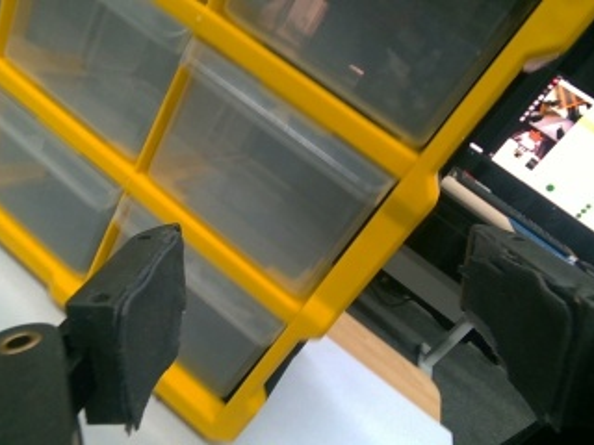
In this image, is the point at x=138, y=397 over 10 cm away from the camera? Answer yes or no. no
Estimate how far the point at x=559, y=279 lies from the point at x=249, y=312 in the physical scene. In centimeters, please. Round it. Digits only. 16
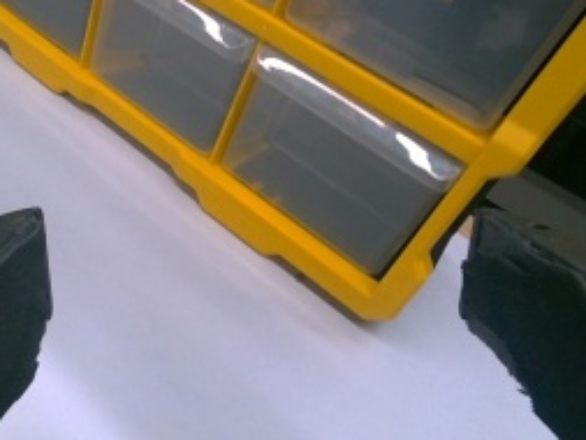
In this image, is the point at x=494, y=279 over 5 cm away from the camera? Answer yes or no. yes
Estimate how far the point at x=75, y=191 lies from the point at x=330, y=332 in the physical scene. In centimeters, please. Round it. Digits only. 16
